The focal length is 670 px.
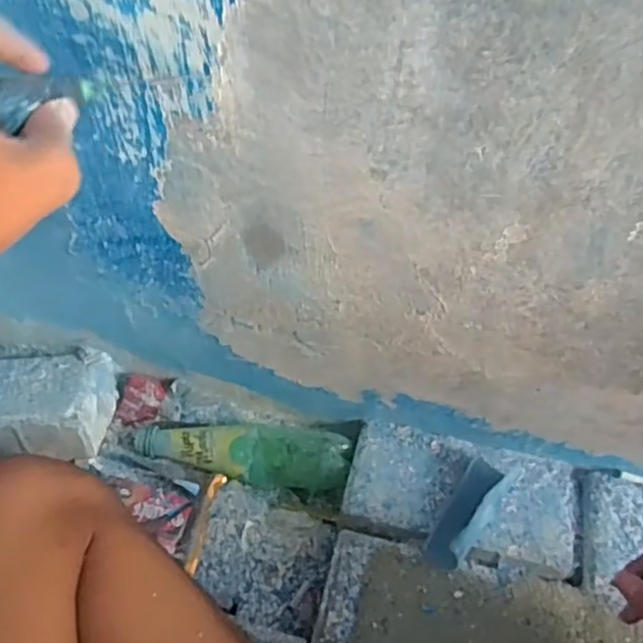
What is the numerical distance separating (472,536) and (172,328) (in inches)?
13.27

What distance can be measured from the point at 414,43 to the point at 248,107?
11.2 centimetres

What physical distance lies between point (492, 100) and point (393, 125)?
57 millimetres

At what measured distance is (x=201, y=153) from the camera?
44.4 centimetres

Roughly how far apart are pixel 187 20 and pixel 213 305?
0.909 ft

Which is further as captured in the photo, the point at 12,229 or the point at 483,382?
the point at 483,382

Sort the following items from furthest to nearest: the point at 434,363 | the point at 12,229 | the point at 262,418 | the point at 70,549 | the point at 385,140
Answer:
the point at 262,418, the point at 434,363, the point at 70,549, the point at 385,140, the point at 12,229

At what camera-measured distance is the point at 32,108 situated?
26.2 cm

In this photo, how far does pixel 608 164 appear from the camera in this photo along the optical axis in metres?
0.368

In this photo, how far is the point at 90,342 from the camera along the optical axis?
717 mm

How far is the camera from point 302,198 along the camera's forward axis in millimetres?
451

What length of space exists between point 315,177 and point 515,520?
38.1 centimetres

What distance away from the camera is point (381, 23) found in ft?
1.102

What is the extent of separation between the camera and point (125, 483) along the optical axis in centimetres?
65.6

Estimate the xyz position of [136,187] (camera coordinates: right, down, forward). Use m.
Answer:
(-0.136, -0.098, 0.488)

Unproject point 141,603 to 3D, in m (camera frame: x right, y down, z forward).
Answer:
(-0.130, 0.203, 0.480)

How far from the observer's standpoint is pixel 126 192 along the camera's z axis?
49.7 cm

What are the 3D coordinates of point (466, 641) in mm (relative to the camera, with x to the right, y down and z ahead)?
(119, 262, 547)

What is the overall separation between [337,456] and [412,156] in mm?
364

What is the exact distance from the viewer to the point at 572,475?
25.83 inches

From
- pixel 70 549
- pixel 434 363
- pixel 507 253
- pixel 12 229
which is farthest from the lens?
pixel 434 363

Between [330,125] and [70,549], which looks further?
[70,549]

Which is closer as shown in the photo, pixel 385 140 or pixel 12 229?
pixel 12 229
